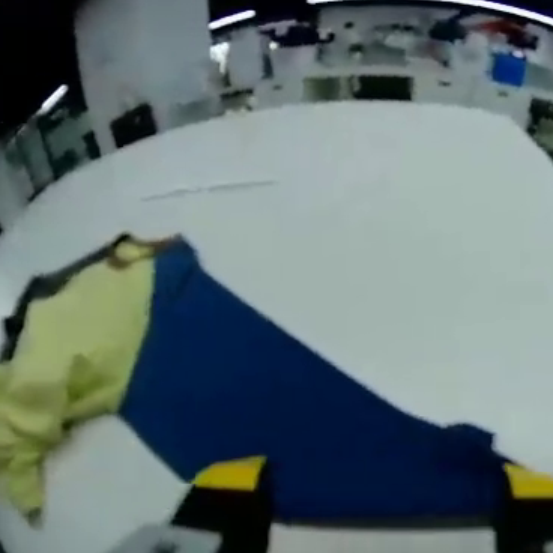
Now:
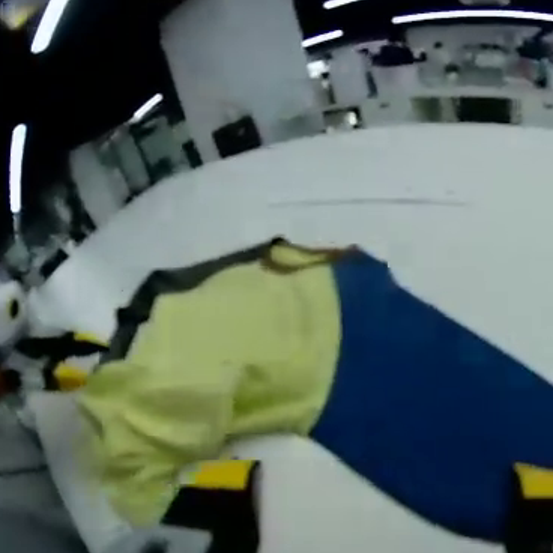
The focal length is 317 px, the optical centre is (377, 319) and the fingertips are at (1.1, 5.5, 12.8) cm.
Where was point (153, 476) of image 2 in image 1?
[23, 463]
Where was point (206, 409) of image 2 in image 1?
[49, 399]
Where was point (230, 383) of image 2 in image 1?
[63, 373]
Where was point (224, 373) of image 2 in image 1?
[60, 365]
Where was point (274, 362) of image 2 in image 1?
[95, 352]
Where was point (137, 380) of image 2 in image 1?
[8, 381]
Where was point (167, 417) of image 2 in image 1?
[27, 409]
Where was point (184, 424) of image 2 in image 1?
[36, 414]
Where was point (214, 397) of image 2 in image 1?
[52, 387]
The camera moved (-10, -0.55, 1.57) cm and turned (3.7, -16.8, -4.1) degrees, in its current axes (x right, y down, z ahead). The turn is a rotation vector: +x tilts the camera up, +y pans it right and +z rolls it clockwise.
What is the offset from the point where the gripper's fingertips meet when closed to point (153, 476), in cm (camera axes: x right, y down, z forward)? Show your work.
In image 1: (23, 463)
Lens distortion: too large to triangulate
Estimated depth ≈ 17.2 cm
Right of the camera ≈ -16.8 cm
Down from the camera ≈ 11.8 cm
Offset = (right, down, depth) - fingertips = (-16.8, 11.8, 17.2) - (1.1, 5.5, 12.8) = (-17.9, 6.3, 4.4) cm
Would the fingertips close on that exact spot? no
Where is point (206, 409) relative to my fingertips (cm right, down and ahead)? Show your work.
In image 1: (49, 399)
Lens distortion: too large to triangulate
Estimated depth ≈ 19.6 cm
Right of the camera ≈ -12.2 cm
Down from the camera ≈ 6.4 cm
Offset = (right, down, depth) - fingertips = (-12.2, 6.4, 19.6) - (1.1, 5.5, 12.8) = (-13.3, 0.9, 6.8) cm
Would the fingertips close on that exact spot? no
